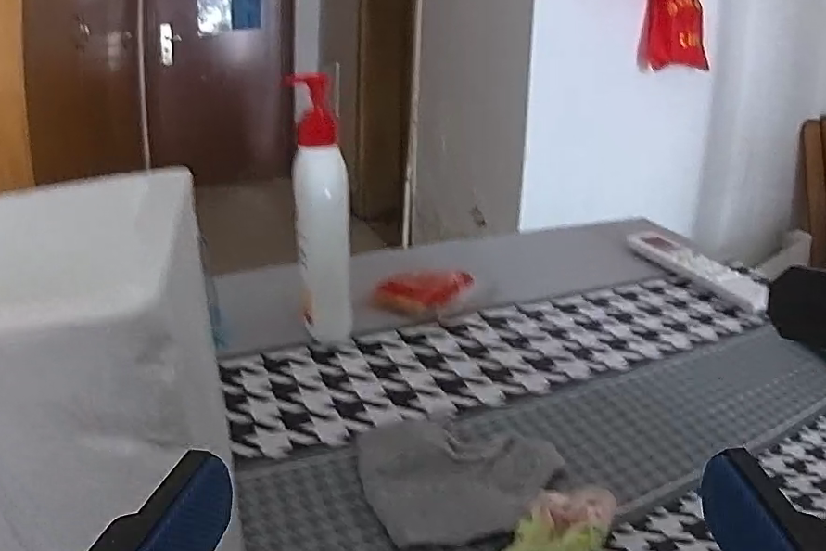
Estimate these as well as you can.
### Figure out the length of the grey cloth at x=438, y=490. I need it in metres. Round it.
0.10 m

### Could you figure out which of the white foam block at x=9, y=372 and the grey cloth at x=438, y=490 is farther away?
The grey cloth

